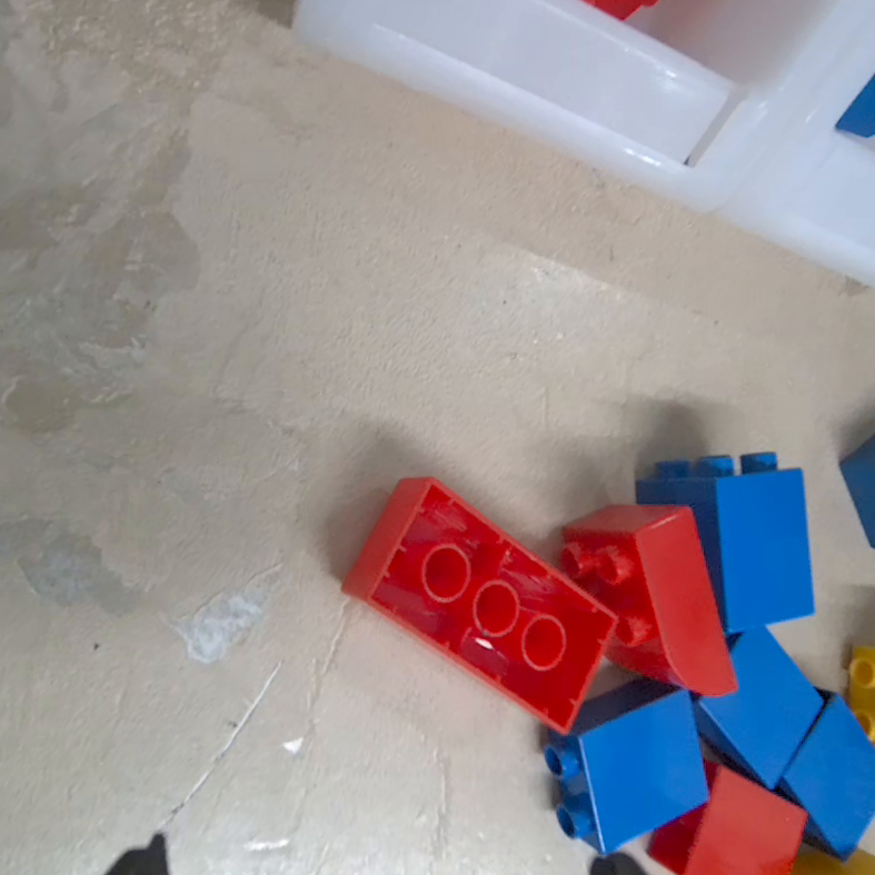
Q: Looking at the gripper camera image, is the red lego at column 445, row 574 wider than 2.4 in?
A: no
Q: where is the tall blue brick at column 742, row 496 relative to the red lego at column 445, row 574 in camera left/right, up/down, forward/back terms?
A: 3.2 in to the right, 0.7 in up, 0.7 in forward
